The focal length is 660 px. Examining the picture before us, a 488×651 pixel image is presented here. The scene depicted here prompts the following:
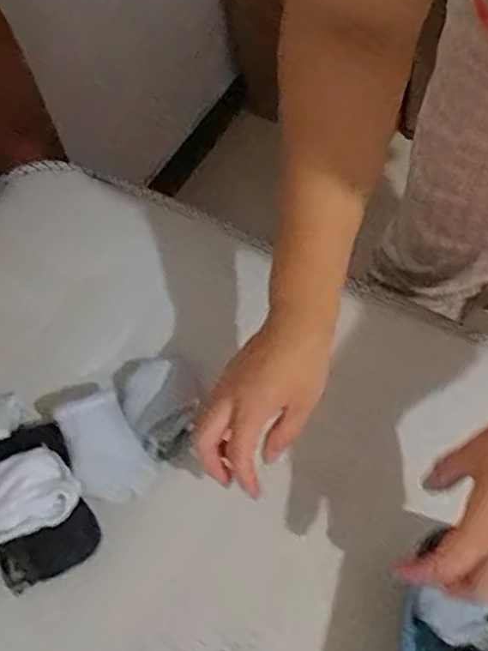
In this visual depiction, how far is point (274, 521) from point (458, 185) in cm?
35.5

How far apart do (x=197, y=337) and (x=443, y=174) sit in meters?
0.292

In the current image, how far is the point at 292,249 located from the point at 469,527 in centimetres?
21.4

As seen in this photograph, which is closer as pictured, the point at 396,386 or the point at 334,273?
the point at 334,273

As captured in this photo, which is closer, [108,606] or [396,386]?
[108,606]

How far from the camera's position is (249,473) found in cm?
50.6

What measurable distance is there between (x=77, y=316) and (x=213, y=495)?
0.269m

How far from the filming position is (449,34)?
543 millimetres

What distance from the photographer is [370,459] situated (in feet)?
1.995

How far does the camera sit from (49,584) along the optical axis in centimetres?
56.8

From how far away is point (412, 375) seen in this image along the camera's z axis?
633 mm

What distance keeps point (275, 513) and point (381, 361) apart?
0.561 feet

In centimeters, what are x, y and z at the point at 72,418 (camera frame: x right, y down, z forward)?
(-14.8, 7.8, 58.0)

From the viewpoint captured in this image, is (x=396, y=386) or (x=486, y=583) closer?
(x=486, y=583)

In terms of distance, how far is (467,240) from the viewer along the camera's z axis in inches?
26.35

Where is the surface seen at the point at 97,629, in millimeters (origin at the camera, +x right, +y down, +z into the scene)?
(-118, 243, 562)

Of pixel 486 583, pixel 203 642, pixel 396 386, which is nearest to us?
pixel 486 583

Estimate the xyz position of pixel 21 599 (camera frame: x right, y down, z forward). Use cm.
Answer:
(-17.9, 21.9, 55.9)

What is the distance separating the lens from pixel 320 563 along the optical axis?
0.575 metres

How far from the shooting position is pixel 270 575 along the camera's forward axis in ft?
1.886

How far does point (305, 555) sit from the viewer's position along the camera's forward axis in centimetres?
58.0

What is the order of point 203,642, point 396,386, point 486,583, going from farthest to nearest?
point 396,386, point 203,642, point 486,583

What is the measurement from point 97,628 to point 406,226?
1.607ft
